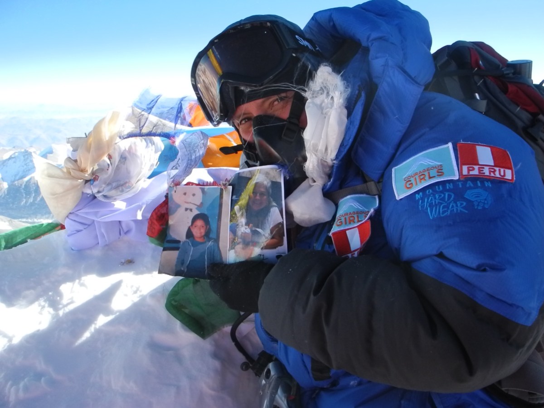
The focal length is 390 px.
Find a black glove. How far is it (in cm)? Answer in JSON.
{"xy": [239, 283], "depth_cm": 61.9}
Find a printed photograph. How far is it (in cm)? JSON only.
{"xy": [256, 216], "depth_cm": 67.1}
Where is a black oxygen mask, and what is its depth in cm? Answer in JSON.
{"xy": [279, 144], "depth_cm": 69.7}
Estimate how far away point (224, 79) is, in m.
0.724
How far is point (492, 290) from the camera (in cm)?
43.2
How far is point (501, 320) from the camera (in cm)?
43.5
